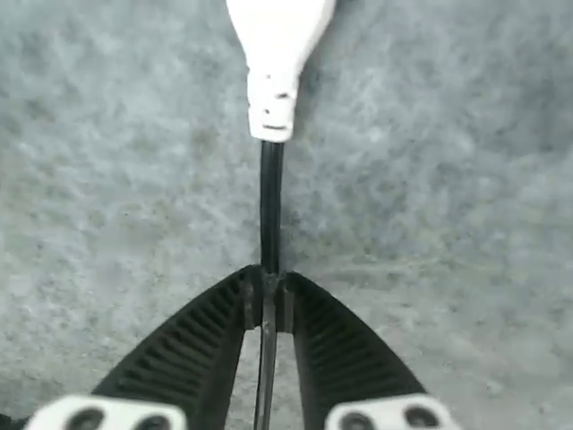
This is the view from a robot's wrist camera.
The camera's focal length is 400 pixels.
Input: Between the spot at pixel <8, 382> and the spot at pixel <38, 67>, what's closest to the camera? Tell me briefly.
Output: The spot at pixel <38, 67> is nearer the lens.
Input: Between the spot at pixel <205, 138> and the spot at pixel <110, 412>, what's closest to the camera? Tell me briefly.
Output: The spot at pixel <110, 412> is nearer the lens.
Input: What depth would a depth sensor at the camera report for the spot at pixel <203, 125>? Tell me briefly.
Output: That's 3.9 in.
